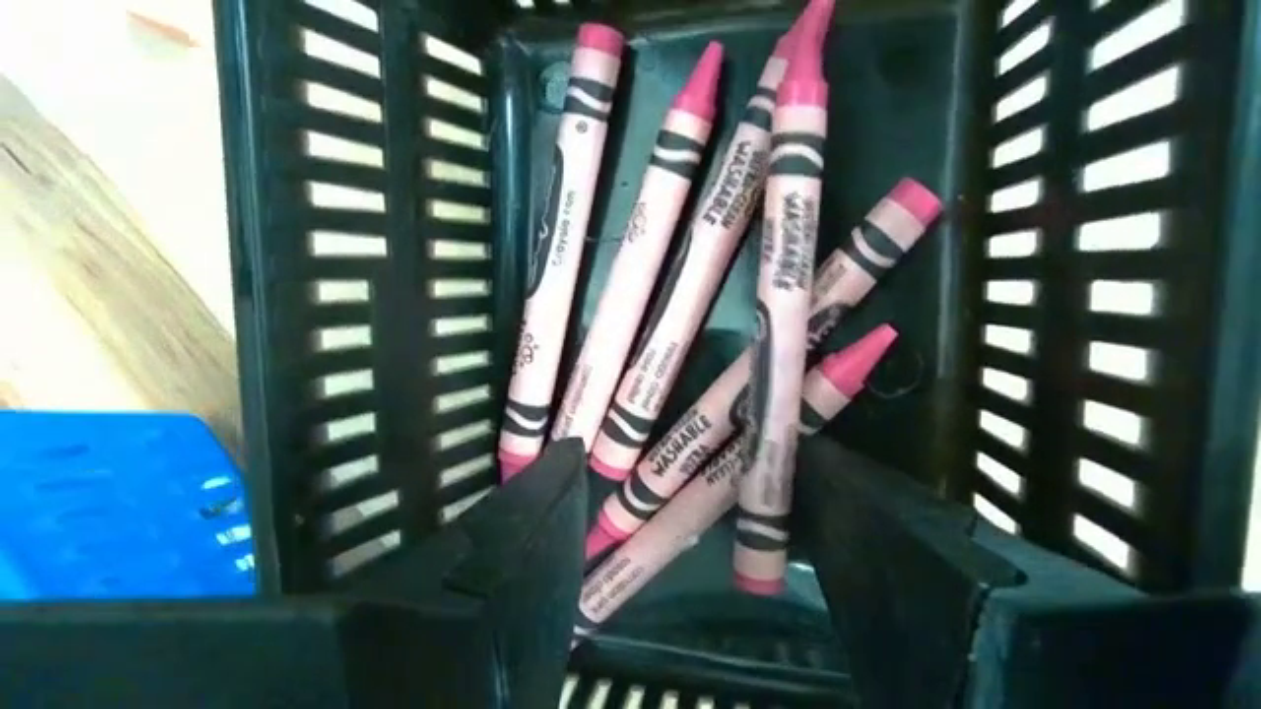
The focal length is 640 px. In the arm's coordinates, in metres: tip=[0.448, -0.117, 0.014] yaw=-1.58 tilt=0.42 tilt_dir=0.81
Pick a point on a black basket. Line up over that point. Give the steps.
Black basket: pixel (379, 274)
Going straight down, the gripper lands at: (714, 451)
Offset right in the image ≈ -0.048 m
Offset up in the image ≈ 0.032 m
Image right, in the arm's axes = (cos(yaw), sin(yaw)) = (cos(-1.58), sin(-1.58)) = (-0.009, -1.000)
Image up, in the arm's axes = (-sin(yaw), cos(yaw)) = (1.000, -0.009)
Move = offset right * image right + offset up * image up = -0.048 * (-0.009, -1.000) + 0.032 * (1.000, -0.009) = (0.032, 0.048) m
New position = tip + move = (0.448, -0.117) + (0.032, 0.048) = (0.480, -0.069) m
Distance to move = sqrt(0.032^2 + 0.048^2) = 0.058 m
Lined up before the move (within 0.02 m)? 0.058 >= 0.02, so no
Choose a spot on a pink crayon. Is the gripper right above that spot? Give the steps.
Pink crayon: pixel (597, 56)
Going straight down, the gripper lands at: (714, 451)
Offset right in the image ≈ -0.022 m
Offset up in the image ≈ 0.072 m
Image right, in the arm's axes = (cos(yaw), sin(yaw)) = (cos(-1.58), sin(-1.58)) = (-0.009, -1.000)
Image up, in the arm's axes = (-sin(yaw), cos(yaw)) = (1.000, -0.009)
Move = offset right * image right + offset up * image up = -0.022 * (-0.009, -1.000) + 0.072 * (1.000, -0.009) = (0.072, 0.021) m
New position = tip + move = (0.448, -0.117) + (0.072, 0.021) = (0.520, -0.096) m
Distance to move = sqrt(0.072^2 + 0.021^2) = 0.075 m
Lined up (within 0.02 m)? 0.075 >= 0.02, so no
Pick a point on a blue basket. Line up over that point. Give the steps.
Blue basket: pixel (125, 518)
Going straight down, the gripper lands at: (714, 451)
Offset right in the image ≈ -0.106 m
Offset up in the image ≈ -0.013 m
Image right, in the arm's axes = (cos(yaw), sin(yaw)) = (cos(-1.58), sin(-1.58)) = (-0.009, -1.000)
Image up, in the arm's axes = (-sin(yaw), cos(yaw)) = (1.000, -0.009)
Move = offset right * image right + offset up * image up = -0.106 * (-0.009, -1.000) + (-0.013) * (1.000, -0.009) = (-0.012, 0.106) m
New position = tip + move = (0.448, -0.117) + (-0.012, 0.106) = (0.436, -0.011) m
Distance to move = sqrt((-0.012)^2 + 0.106^2) = 0.107 m
Lined up before the move (within 0.02 m)? 0.107 >= 0.02, so no
